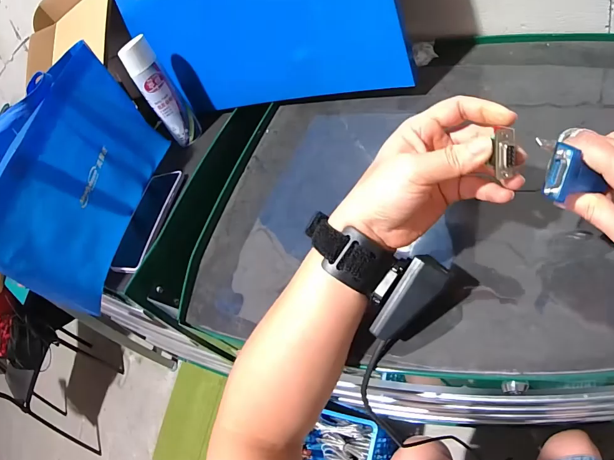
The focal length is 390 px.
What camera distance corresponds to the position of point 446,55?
19.00 inches

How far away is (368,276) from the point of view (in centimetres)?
26.2

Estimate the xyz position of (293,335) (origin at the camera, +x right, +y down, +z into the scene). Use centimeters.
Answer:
(-1.2, 7.3, 26.3)

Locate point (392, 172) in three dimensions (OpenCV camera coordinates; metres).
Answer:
(0.053, -0.036, 0.234)

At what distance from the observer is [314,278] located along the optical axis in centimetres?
26.8

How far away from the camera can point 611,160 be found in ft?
0.55

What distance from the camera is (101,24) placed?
1.822 feet

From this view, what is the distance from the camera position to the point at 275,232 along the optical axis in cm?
42.2

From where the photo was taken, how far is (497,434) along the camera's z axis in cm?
87.1

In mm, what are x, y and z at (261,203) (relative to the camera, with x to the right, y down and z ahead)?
(-55, -30, 457)

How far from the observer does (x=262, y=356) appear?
0.882ft

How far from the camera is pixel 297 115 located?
0.54m
